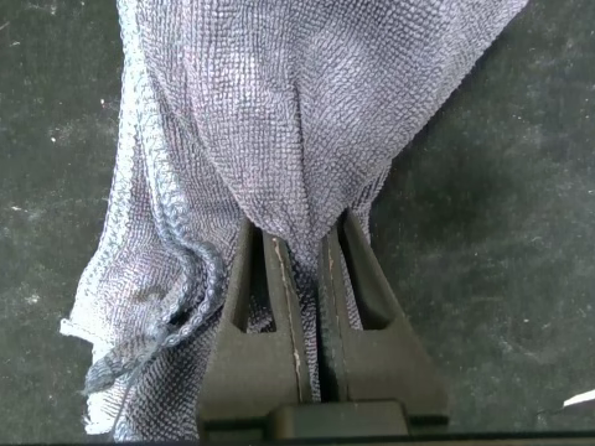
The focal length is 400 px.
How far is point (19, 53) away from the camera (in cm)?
10.4

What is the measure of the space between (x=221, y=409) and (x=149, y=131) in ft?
0.23

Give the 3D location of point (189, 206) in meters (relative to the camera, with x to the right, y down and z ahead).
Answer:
(-0.030, -0.005, 0.107)

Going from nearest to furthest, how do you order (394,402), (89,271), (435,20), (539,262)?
(394,402), (435,20), (89,271), (539,262)

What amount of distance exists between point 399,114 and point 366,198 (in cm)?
2.6

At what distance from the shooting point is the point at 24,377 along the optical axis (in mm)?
131

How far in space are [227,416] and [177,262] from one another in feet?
0.19

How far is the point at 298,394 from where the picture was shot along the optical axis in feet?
0.23

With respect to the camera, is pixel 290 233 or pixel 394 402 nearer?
pixel 394 402

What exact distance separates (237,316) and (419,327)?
0.267ft

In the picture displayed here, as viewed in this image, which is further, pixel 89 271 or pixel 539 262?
pixel 539 262

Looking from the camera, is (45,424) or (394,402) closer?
(394,402)

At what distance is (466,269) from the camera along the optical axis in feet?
0.46

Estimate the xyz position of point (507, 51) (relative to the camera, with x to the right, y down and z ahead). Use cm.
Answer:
(6.0, -5.0, 12.1)

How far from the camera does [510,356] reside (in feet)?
0.50

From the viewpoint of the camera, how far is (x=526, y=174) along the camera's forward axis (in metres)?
0.13

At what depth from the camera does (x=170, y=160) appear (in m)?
0.10

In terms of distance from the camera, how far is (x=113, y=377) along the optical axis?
0.392 feet

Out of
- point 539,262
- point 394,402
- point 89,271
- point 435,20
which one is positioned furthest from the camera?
point 539,262

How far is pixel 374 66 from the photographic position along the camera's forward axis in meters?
0.10

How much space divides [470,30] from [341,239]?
0.203 feet

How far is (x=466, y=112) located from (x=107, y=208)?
0.11 m

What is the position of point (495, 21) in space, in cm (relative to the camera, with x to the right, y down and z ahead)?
(5.2, -5.3, 11.0)
